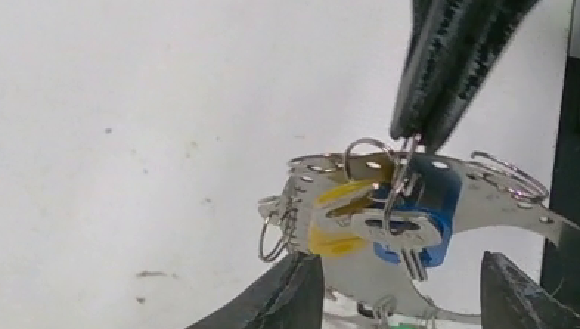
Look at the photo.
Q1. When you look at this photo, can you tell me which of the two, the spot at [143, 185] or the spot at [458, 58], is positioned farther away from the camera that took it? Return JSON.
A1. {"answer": "spot at [143, 185]"}

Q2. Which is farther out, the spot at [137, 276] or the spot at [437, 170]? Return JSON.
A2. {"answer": "spot at [137, 276]"}

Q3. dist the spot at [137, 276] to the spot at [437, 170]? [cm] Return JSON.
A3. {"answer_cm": 27.1}

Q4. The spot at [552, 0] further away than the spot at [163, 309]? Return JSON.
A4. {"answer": true}

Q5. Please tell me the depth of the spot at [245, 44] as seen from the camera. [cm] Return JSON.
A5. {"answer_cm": 47.4}

